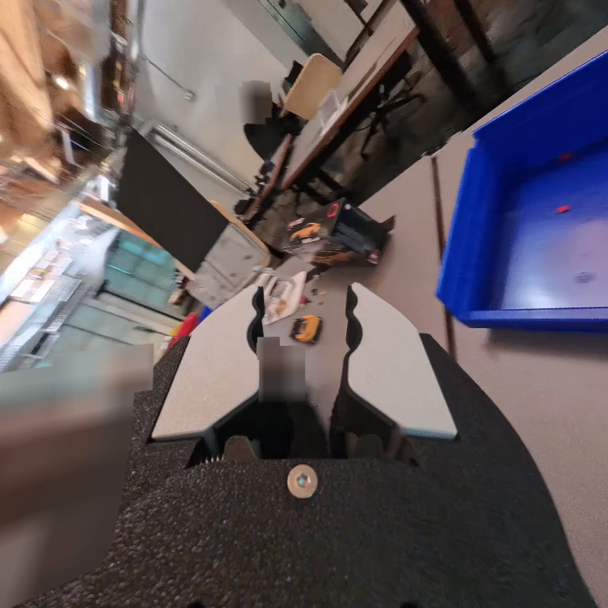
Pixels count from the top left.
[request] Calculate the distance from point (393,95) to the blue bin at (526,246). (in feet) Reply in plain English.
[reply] Close to 9.8 ft.
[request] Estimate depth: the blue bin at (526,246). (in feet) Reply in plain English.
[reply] Estimated at 1.2 ft.
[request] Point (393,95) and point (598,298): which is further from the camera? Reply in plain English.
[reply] Point (393,95) is the farther one.
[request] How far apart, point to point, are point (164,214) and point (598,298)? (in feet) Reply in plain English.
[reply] Straight line: 3.0 ft.
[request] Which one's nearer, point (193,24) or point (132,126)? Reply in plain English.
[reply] Looks like point (193,24).
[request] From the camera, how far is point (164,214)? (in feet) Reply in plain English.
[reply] Around 2.5 ft.
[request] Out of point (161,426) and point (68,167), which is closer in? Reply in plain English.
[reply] It looks like point (161,426) is nearer.
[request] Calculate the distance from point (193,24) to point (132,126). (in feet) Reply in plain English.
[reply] My estimate is 7.0 ft.
